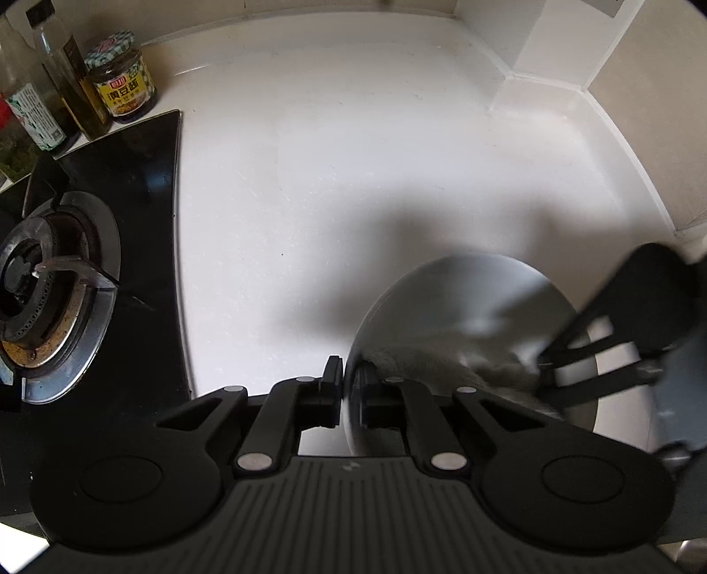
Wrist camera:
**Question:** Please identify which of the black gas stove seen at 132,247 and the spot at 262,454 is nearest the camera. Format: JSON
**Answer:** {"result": "spot at 262,454"}

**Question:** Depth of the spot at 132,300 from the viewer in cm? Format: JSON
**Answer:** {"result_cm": 21.4}

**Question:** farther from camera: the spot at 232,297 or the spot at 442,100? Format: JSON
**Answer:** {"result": "spot at 442,100"}

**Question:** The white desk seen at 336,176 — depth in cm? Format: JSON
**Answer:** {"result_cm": 27.1}

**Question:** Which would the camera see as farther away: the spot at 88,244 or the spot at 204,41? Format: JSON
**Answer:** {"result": "spot at 204,41"}

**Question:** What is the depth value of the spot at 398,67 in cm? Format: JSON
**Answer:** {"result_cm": 33.6}

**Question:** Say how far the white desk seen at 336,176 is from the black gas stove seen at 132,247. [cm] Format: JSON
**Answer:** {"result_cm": 18.4}

